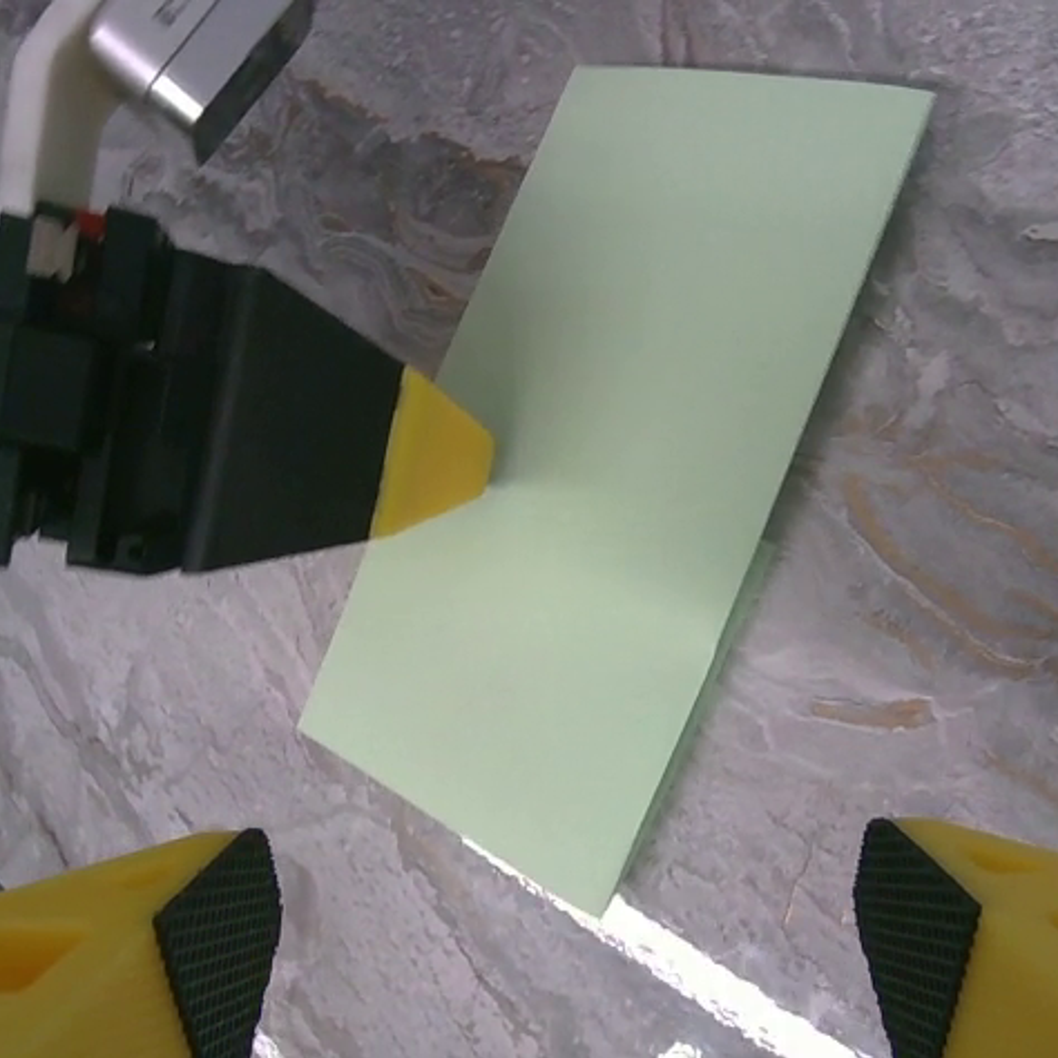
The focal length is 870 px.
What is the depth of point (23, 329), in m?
0.141
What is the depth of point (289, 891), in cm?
25.7
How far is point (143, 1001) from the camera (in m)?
0.067
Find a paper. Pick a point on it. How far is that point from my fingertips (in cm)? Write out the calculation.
Where the fingertips would meet: at (566, 866), depth ≈ 9.3 cm
Paper: at (521, 652), depth ≈ 22.8 cm
Forward = object depth - fingertip depth = 22.8 - 9.3 = 13.5 cm
Right of the fingertips ≈ -1.0 cm
Down from the fingertips ≈ -0.5 cm
Total distance = sqrt(forward^2 + right^2 + down^2) = sqrt(13.5^2 + (-1.0)^2 + (-0.5)^2) = 13.5 cm
